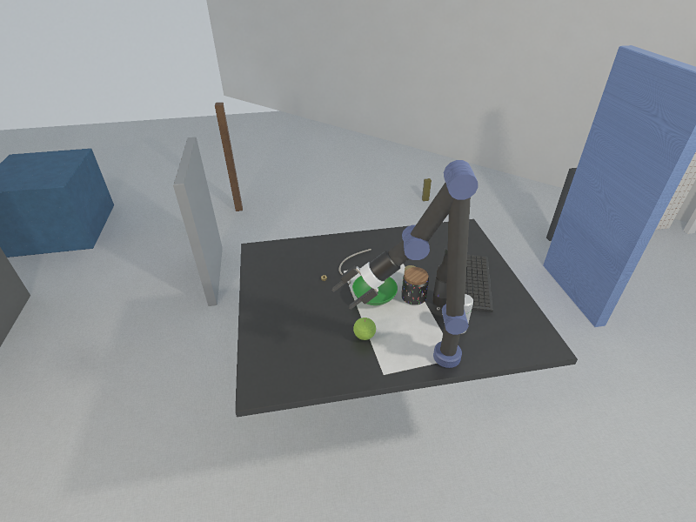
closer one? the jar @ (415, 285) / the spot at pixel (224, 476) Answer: The jar @ (415, 285).
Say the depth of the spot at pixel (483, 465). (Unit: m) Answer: 1.92 metres.
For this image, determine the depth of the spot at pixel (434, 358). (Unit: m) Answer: 1.31 metres.
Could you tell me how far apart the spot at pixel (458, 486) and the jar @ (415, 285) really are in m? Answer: 0.99 metres.
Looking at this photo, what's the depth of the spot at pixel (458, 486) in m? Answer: 1.84 metres.
